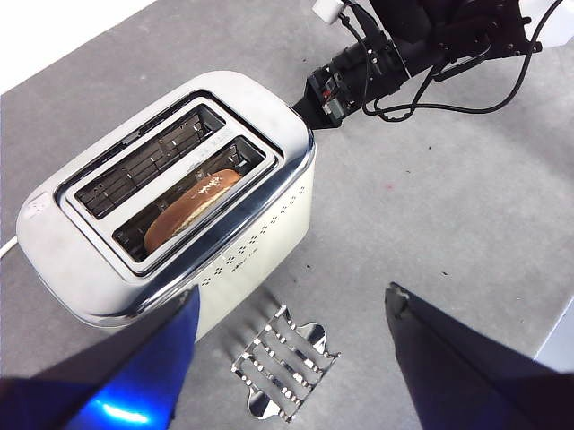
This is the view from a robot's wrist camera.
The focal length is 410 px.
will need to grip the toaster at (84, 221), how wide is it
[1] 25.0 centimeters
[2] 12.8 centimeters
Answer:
1
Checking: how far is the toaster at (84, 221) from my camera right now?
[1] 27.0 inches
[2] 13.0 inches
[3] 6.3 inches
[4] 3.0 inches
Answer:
2
